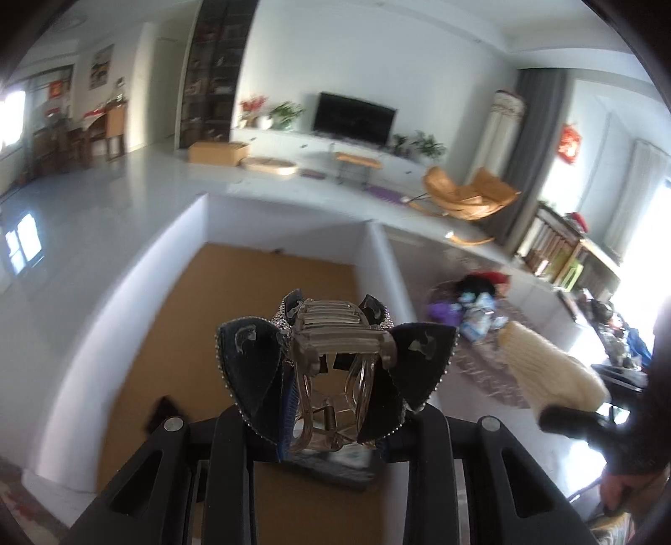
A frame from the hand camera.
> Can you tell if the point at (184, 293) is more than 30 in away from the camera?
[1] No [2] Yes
[1]
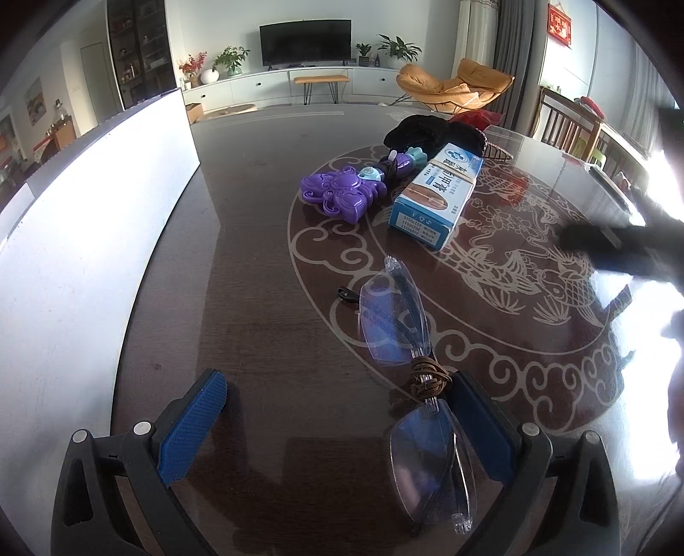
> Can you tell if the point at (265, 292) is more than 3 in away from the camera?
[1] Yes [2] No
[1]
